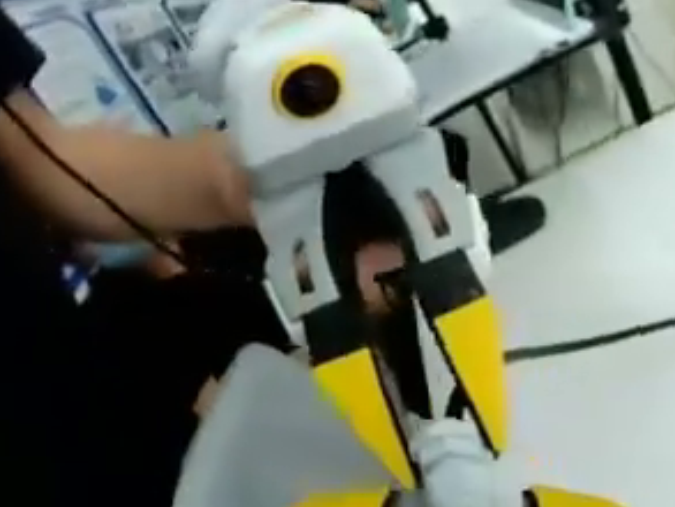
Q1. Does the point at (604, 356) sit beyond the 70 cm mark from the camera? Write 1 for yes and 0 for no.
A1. 0

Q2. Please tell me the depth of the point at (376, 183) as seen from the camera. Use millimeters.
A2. 199 mm

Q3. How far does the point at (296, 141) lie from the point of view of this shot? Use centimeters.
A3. 17.6 cm

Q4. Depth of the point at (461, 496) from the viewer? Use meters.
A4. 0.104 m

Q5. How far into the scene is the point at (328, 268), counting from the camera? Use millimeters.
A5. 182 mm

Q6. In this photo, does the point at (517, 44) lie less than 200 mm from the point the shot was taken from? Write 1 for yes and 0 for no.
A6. 0

